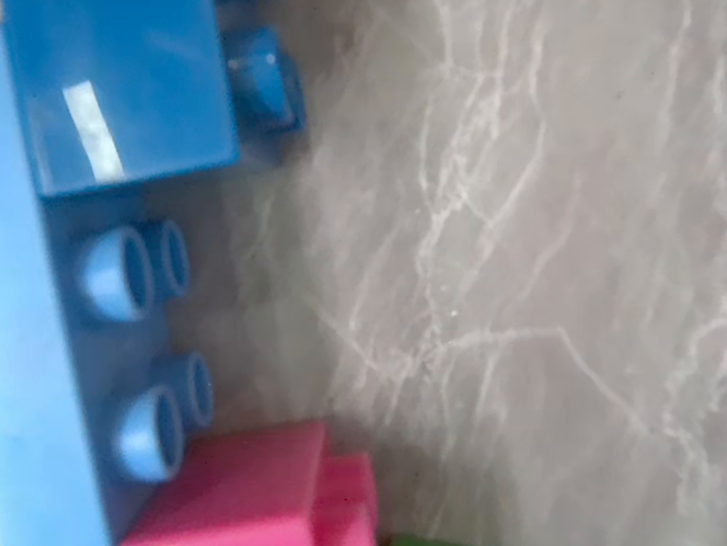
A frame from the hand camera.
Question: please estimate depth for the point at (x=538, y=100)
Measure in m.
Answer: It's roughly 0.099 m from the lens.

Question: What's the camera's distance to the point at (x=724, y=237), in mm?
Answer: Somewhere near 100 mm.

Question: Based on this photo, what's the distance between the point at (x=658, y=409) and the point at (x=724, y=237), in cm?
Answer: Straight line: 2.4 cm.

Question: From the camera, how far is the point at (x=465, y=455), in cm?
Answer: The camera is 10.4 cm from the point at (x=465, y=455).

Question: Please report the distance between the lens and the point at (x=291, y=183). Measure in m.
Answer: It's roughly 0.100 m from the lens.

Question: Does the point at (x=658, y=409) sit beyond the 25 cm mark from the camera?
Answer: no

